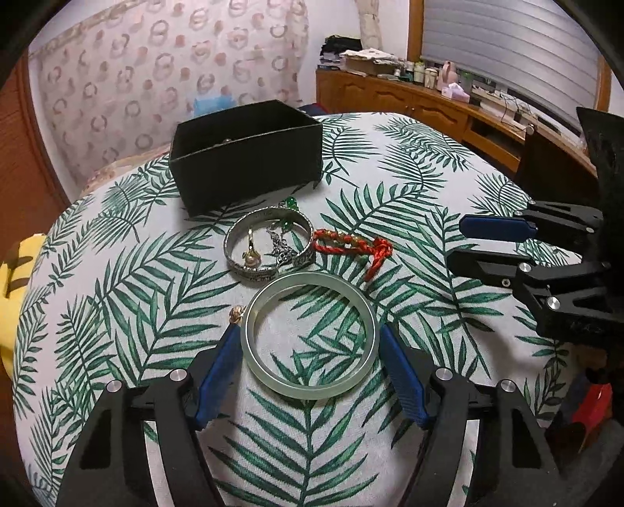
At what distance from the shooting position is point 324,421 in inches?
3.76

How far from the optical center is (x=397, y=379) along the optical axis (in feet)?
0.28

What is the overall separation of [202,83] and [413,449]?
87.27 inches

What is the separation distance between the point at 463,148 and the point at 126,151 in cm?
220.9

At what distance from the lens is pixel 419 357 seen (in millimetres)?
84

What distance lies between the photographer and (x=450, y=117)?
949 mm

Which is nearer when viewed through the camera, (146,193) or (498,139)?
(146,193)

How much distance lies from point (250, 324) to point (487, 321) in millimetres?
148

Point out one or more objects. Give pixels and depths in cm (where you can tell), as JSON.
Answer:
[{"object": "green pendant", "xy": [291, 203], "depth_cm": 19.0}, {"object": "silver bangle", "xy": [269, 246]}, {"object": "pale green jade bangle", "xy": [310, 335]}, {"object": "open black box", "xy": [248, 156], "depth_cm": 16.9}, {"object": "red cord bracelet", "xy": [353, 248]}, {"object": "desk", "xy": [429, 187], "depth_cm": 21.6}]

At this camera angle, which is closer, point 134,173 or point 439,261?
point 439,261

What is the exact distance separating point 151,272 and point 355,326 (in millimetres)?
148

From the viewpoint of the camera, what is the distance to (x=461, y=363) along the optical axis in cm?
10.9

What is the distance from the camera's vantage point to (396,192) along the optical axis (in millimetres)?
207

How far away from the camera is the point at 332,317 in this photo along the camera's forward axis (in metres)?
0.13

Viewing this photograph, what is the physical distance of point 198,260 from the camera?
0.16 meters

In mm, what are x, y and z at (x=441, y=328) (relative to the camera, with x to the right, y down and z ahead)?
(77, 37, 124)

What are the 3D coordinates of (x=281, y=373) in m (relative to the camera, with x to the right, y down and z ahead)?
(-0.015, 0.054, 0.111)

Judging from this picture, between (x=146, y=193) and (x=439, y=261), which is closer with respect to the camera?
(x=439, y=261)
